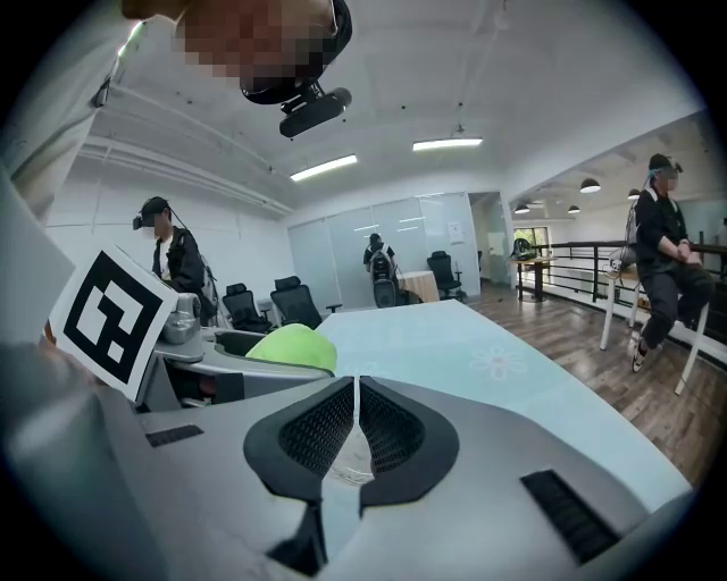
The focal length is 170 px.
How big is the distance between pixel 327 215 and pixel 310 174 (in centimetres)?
111.4

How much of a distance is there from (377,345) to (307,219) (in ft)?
12.066

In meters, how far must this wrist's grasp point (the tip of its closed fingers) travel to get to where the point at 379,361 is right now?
0.420

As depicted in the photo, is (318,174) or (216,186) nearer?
(216,186)

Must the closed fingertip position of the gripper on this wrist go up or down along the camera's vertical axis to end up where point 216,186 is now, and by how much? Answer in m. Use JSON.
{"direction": "up", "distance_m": 1.576}

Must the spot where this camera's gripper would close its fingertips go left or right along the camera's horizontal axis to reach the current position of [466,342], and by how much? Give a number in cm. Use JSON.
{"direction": "right", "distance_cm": 34.2}

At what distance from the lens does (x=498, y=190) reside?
2.692 m

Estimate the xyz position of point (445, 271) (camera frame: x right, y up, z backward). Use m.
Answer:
(1.587, 0.361, -3.029)

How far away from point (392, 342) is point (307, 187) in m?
3.987

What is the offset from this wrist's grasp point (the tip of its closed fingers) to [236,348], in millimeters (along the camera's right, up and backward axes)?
(-129, -10, -51)

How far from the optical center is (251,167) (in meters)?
2.291

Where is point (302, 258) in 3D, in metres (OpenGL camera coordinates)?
(-1.331, 0.740, -3.716)

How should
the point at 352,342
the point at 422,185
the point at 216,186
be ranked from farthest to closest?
the point at 422,185, the point at 216,186, the point at 352,342

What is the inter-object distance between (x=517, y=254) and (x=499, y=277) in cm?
126.3

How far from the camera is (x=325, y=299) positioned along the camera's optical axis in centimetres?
378.4

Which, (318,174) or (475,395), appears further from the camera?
(318,174)

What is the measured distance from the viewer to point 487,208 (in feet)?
10.530

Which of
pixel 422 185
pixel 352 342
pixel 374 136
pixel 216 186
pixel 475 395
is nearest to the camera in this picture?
pixel 475 395

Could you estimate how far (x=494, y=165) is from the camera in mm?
2572

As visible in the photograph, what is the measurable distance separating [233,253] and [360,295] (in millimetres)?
2530

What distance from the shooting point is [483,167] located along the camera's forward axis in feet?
8.696

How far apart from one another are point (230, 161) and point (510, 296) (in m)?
5.475

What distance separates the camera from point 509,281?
9.943 feet

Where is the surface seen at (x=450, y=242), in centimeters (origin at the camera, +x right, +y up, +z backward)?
(175.9, 96.6, -311.0)

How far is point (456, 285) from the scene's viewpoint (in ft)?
9.020

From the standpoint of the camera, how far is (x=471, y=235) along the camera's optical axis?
2991 millimetres

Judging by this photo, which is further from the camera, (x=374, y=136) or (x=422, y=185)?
(x=422, y=185)
